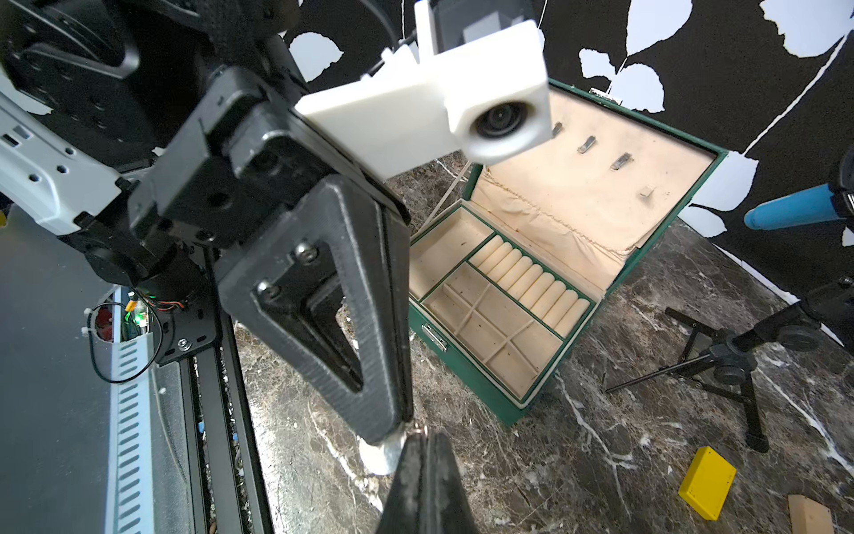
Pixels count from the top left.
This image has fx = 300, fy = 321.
If the robot collected items in top-down order as shown in the photo, which of the lid or the yellow block near column 707, row 483 would be collected later?
Answer: the yellow block
If the robot shifts sideways to the camera's left, does it go away from or toward the lid?
Answer: away from
Someone sees this photo reflected in a mirror. Which half, right or left, should they look at to find the lid?
Answer: left
If pixel rows were numbered from the bottom of the photo upward, which of the yellow block near column 707, row 483 or the lid would sit on a higher-numbered row?
Answer: the lid
